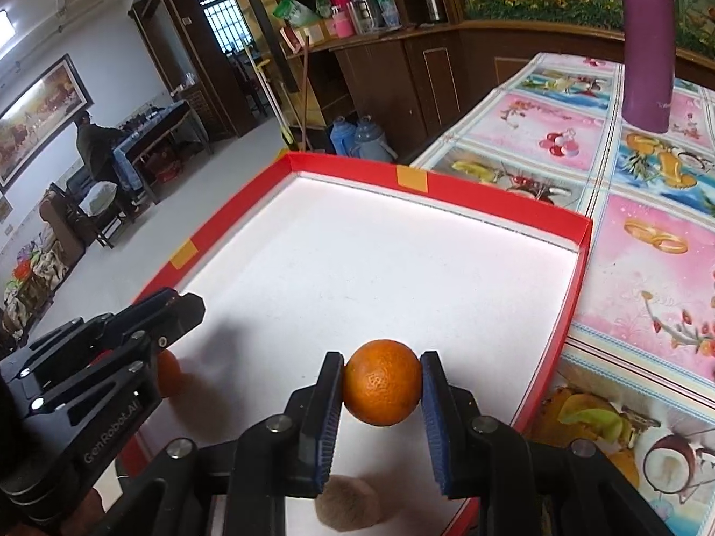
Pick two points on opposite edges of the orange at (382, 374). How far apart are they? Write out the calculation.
Real span ~ 3.1 cm
Opposite edges: (382, 339), (382, 427)
Span in pixels = 427 - 339 = 88 px
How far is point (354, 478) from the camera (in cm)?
11.1
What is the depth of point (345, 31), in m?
1.296
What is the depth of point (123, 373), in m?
0.096
